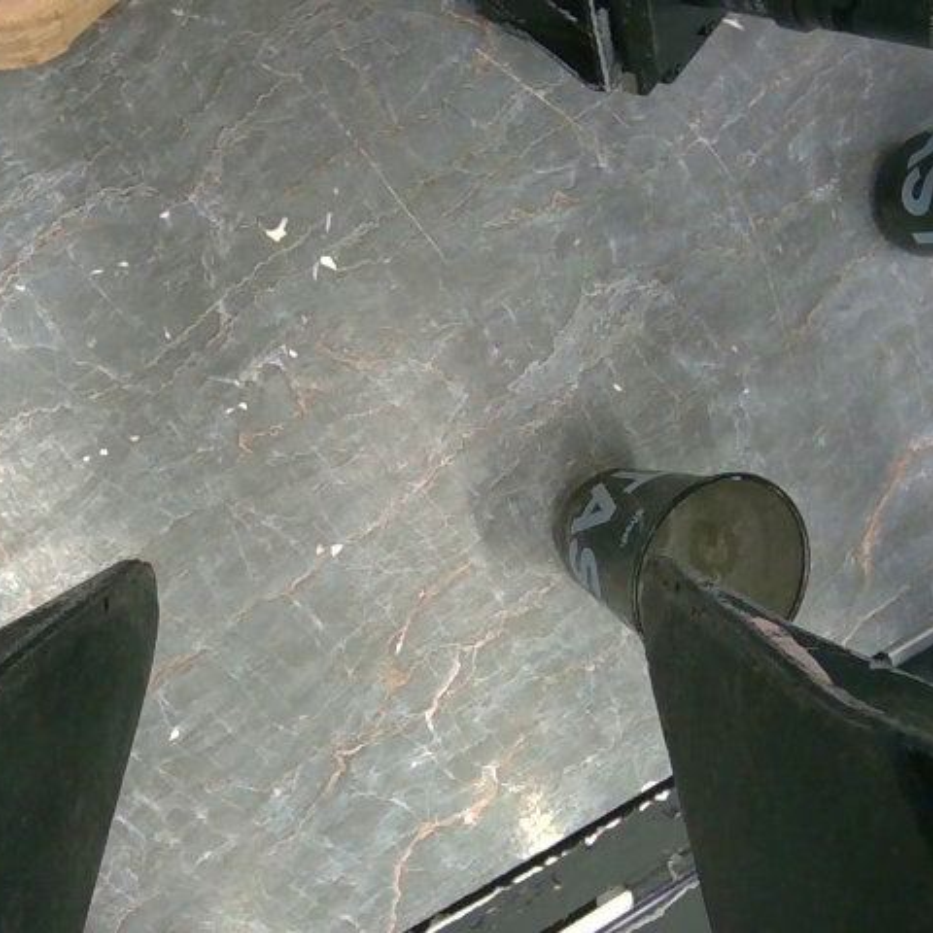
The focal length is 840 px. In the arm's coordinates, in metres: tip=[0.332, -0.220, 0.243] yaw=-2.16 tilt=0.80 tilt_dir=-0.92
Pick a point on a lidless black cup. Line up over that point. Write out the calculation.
Lidless black cup: pixel (722, 519)
Going straight down, the gripper lands at: (234, 443)
Error right in the image: about 0.182 m
Error up in the image: about -0.029 m
Image right, in the arm's axes = (cos(yaw), sin(yaw)) = (cos(-2.16), sin(-2.16)) = (-0.556, -0.831)
Image up, in the arm's axes = (-sin(yaw), cos(yaw)) = (0.831, -0.556)
Move = error right * image right + error up * image up = 0.182 * (-0.556, -0.831) + (-0.029) * (0.831, -0.556) = (-0.125, -0.135) m
Target = tip + move = (0.332, -0.220) + (-0.125, -0.135) = (0.207, -0.355) m
Length of the move = sqrt((-0.125)^2 + (-0.135)^2) = 0.184 m
Lined up before the move (within 0.02 m)? 0.184 >= 0.02, so no
